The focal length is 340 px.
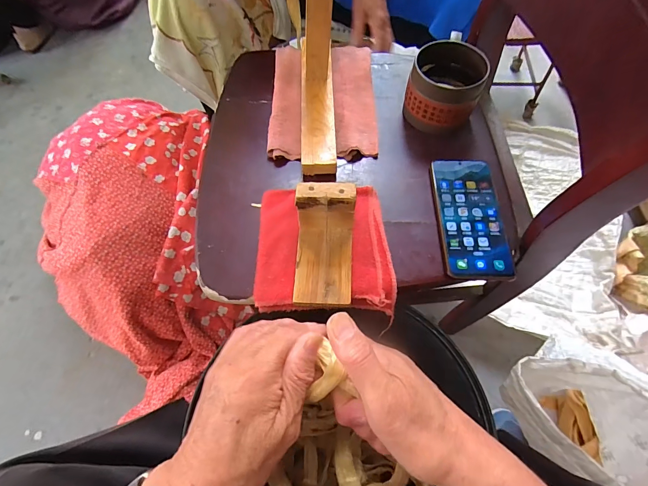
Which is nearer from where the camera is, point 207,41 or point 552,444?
point 552,444

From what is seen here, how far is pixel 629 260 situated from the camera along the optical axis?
73.5cm

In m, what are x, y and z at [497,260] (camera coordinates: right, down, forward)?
(0.196, 0.020, 0.380)

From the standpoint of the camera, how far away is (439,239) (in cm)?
40.2

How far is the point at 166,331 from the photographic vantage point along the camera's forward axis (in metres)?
0.702

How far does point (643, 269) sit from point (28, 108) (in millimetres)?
2041

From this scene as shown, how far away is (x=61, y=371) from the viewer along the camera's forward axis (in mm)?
771

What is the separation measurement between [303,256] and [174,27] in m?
0.526

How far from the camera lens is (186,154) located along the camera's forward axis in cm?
74.4

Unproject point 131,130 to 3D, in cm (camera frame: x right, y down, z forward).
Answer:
(-42.6, -24.9, 74.4)

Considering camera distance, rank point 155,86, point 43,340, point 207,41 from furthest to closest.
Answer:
point 155,86
point 43,340
point 207,41

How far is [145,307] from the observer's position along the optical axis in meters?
0.664

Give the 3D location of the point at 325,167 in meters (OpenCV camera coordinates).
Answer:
(0.002, -0.097, 0.435)

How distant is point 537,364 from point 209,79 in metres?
0.743

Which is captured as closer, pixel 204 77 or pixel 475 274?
pixel 475 274

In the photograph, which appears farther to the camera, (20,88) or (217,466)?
(20,88)

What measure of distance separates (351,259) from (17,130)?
4.803ft

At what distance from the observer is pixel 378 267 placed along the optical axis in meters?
0.382

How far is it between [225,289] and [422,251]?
0.234 metres

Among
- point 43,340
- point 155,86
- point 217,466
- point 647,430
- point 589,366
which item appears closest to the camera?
point 217,466

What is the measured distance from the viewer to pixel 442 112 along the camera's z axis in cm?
43.8

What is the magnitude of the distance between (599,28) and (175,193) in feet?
2.278

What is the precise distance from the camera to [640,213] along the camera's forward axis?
85.5 cm
